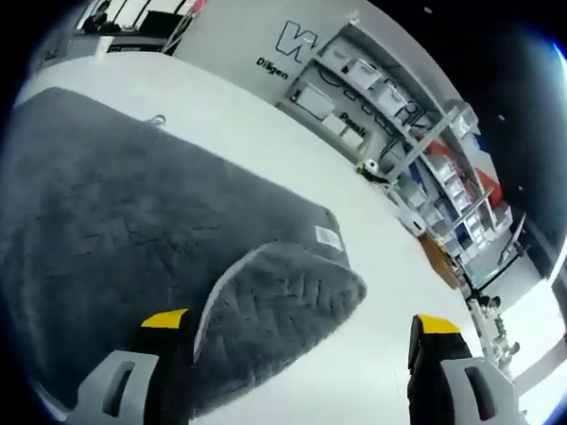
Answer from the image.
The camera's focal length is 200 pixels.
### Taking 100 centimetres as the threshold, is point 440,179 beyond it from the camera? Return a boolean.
true

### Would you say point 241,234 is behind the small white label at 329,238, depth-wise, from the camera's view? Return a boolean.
false

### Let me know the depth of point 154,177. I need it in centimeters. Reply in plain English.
The camera is 17.6 centimetres from point 154,177.

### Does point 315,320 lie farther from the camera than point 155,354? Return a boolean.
true

